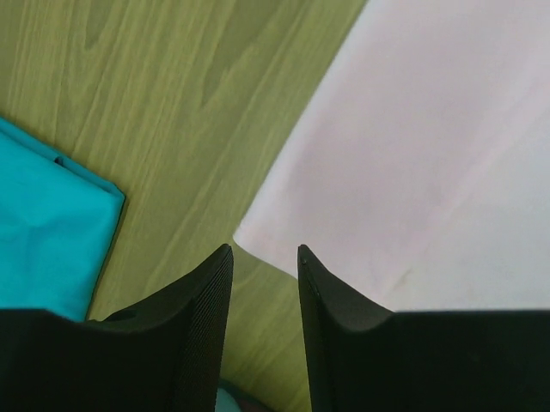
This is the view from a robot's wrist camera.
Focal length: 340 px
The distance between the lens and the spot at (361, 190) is 8.4 inches.
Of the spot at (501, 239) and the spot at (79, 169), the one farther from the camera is the spot at (79, 169).
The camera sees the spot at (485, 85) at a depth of 7.1 inches.
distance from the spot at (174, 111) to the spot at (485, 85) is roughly 7.5 inches
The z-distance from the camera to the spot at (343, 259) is 9.0 inches.
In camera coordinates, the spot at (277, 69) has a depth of 8.1 inches.
